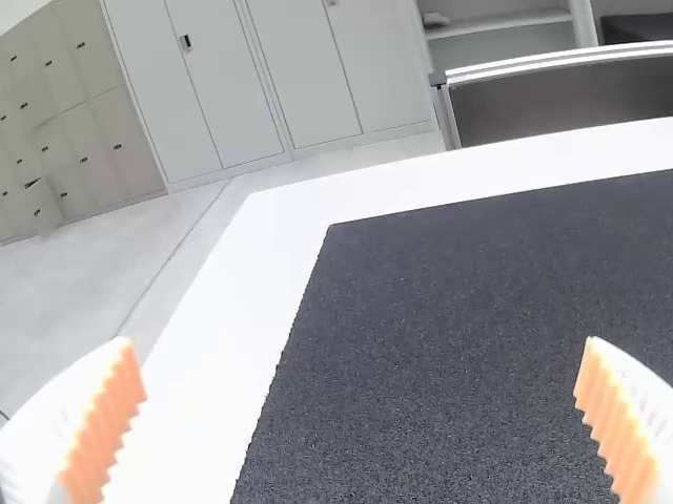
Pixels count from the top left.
> Is pixel (x=288, y=256) more in the foreground than pixel (x=191, y=152)? Answer yes or no.
yes
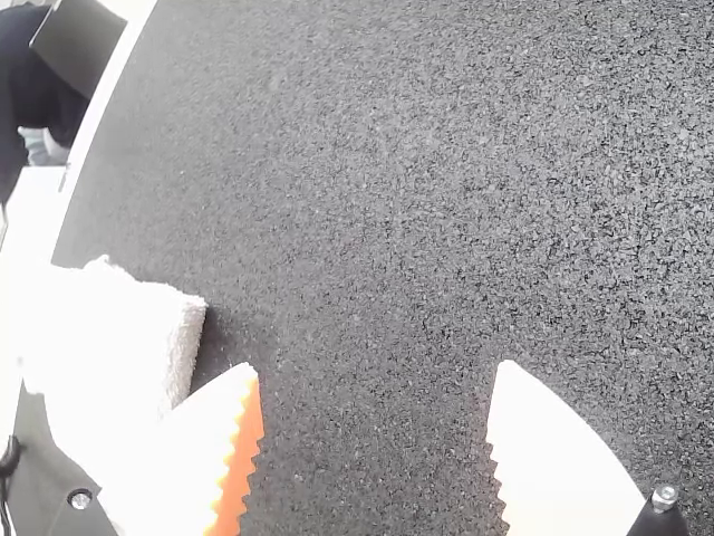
> Is pixel (x=399, y=366) more in the foreground than pixel (x=146, y=255)? Answer yes or no.
yes
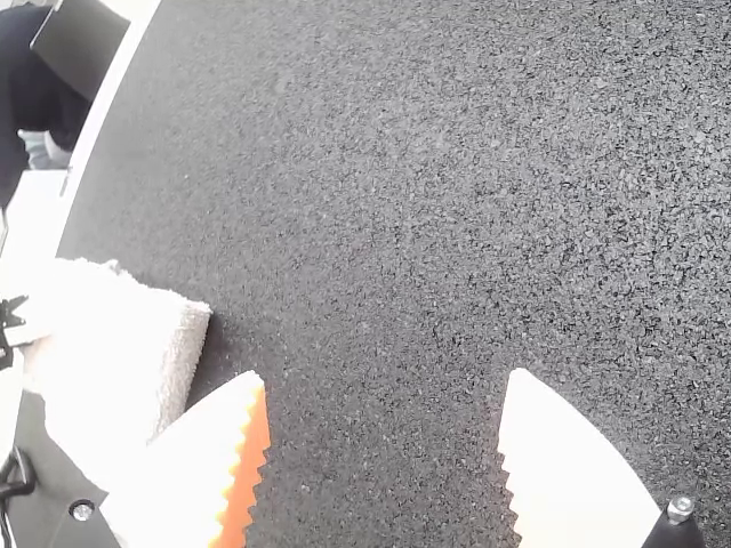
> Is pixel (x=604, y=371) more in the foreground than pixel (x=521, y=401)? Answer yes or no.
no
